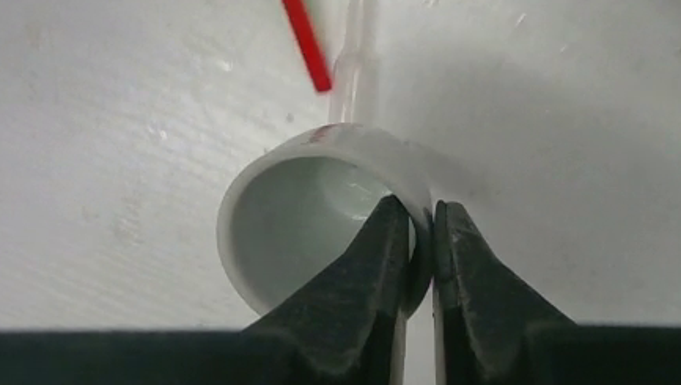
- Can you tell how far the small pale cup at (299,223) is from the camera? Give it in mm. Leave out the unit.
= 174
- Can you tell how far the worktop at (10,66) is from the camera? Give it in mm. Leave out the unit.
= 237
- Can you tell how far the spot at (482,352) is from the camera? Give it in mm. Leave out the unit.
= 67
